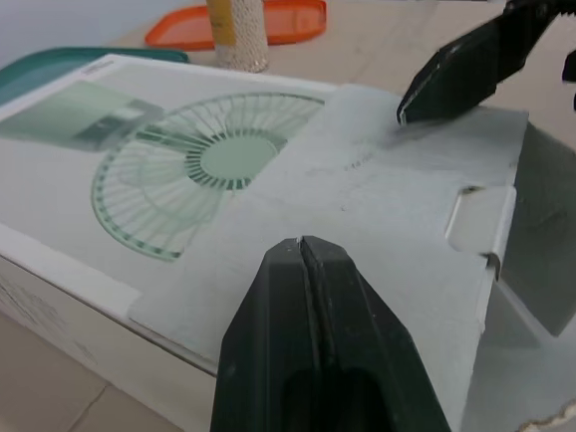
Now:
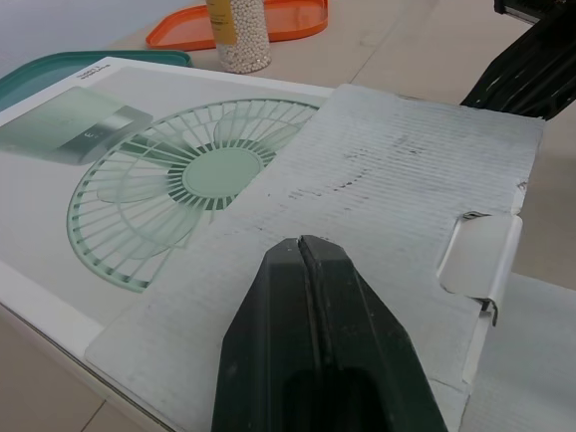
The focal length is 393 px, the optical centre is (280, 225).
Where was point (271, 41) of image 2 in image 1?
[269, 44]
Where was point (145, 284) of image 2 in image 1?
[177, 254]
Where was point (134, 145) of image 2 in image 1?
[148, 134]
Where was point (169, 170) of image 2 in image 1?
[187, 156]
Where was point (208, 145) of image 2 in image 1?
[222, 134]
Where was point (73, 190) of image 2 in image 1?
[94, 174]
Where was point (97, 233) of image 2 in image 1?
[122, 212]
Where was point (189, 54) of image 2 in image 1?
[188, 53]
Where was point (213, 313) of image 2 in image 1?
[241, 278]
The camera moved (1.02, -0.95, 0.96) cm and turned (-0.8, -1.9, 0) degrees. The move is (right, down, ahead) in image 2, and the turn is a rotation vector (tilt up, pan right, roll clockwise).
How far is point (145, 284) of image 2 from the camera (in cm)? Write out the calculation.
Same point in image 1: (177, 254)
Lens distortion: small
With the camera's turn undone = (177, 254) rotated by (0.8, 1.9, 0) degrees = (191, 248)
Shift in x = 191 − 145 = 46 px
Pixels from centre = 191 − 280 = -89 px
Depth = (focal length × move right − pixels from centre × move ahead) / shift = (393 × 1.02 − (-89) × 0.96) / 46 = (400.86 − (-85.44)) / 46 = 486.3 / 46 = 10.6 cm
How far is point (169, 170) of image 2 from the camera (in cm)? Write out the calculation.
Same point in image 1: (187, 156)
Lens distortion: small
With the camera's turn undone = (187, 156) rotated by (0.8, 1.9, 0) degrees = (200, 151)
Shift in x = 200 − 169 = 31 px
Pixels from centre = 200 − 280 = -80 px
Depth = (focal length × move right − pixels from centre × move ahead) / shift = (393 × 1.02 − (-80) × 0.96) / 31 = (400.86 − (-76.8)) / 31 = 477.66 / 31 = 15.4 cm
